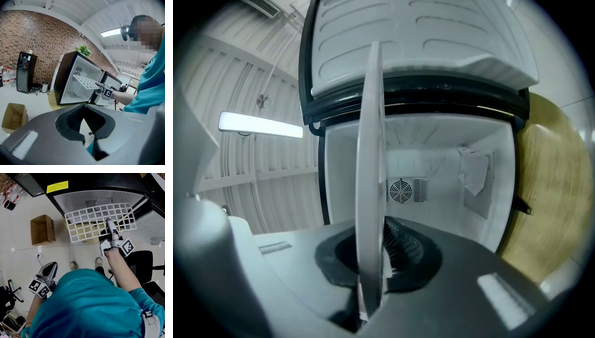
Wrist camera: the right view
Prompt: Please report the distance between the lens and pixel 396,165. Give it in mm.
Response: 258 mm.

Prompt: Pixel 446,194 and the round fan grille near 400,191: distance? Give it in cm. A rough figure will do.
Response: 13 cm.

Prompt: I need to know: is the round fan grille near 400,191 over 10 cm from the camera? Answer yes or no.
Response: Yes.

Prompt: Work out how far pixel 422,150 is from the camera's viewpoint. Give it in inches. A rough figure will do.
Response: 10 in.

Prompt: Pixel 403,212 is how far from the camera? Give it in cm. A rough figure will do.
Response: 25 cm.

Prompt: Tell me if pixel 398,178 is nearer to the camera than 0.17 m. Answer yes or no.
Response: No.

